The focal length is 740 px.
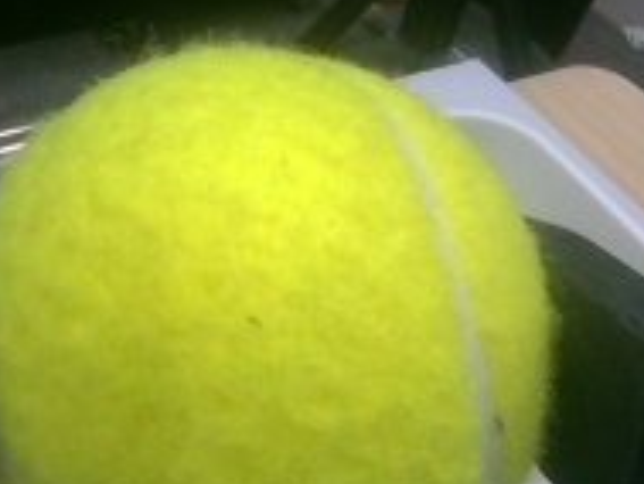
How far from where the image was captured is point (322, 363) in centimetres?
6.7

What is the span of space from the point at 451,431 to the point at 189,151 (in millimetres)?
35

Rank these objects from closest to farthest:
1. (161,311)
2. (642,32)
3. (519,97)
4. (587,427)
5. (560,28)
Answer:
(161,311) < (587,427) < (519,97) < (560,28) < (642,32)

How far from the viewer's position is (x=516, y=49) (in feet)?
4.441

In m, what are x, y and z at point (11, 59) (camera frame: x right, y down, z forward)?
(-0.582, -0.345, 1.306)

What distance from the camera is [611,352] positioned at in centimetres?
8.2

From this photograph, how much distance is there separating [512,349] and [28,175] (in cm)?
5.1

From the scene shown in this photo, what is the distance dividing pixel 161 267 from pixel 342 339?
0.056 ft

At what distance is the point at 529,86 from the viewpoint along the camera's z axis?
0.437m

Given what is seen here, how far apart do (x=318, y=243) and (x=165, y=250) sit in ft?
0.044

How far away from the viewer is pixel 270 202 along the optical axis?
0.066 m

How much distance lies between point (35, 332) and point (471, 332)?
0.041 m

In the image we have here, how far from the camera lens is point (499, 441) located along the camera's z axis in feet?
0.254

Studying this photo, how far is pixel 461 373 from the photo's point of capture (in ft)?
0.238

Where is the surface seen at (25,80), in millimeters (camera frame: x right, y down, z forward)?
(-543, -298, 1279)

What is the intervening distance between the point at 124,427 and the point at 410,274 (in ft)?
0.096

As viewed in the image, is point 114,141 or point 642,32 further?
point 642,32

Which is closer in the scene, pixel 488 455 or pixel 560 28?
pixel 488 455

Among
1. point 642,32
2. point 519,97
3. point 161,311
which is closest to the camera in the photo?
point 161,311

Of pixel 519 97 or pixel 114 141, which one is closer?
pixel 114 141

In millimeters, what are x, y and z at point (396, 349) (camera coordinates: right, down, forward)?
(6, 9, 69)

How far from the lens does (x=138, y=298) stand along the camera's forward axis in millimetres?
64

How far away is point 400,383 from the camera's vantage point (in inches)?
2.73
